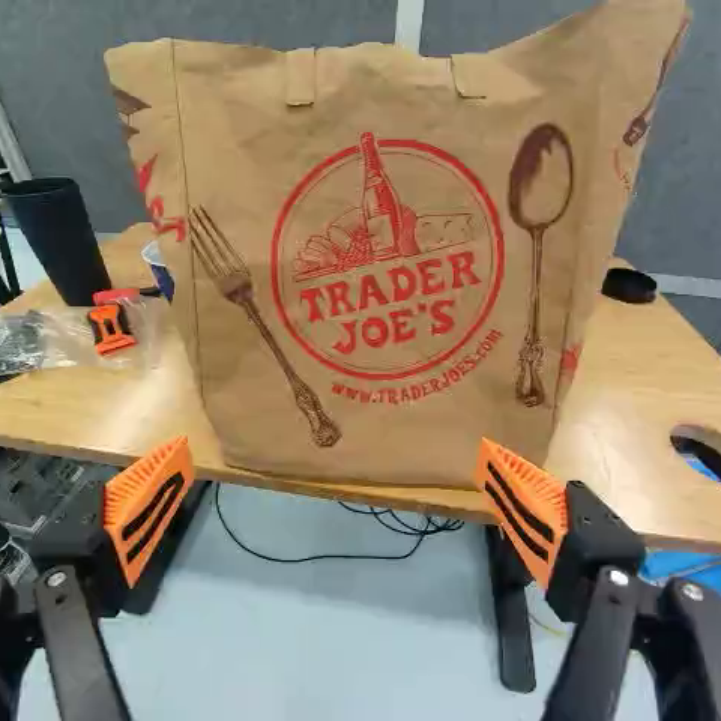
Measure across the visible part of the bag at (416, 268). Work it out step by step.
Real size ≈ 32.5 cm
Opposite edges: (397, 47), (435, 484)
Size in pixels = √((435 − 397)² + (484 − 47)²) = 439 px
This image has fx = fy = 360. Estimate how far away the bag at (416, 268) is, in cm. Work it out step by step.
Distance = focal length × real size ÷ size in pixels = 360 × 32.5 ÷ 439 = 26.7 cm
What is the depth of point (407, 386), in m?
0.289
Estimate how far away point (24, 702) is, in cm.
68.4
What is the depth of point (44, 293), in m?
0.580
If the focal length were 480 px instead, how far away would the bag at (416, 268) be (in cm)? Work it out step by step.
Distance = focal length × real size ÷ size in pixels = 480 × 32.5 ÷ 439 = 35.5 cm
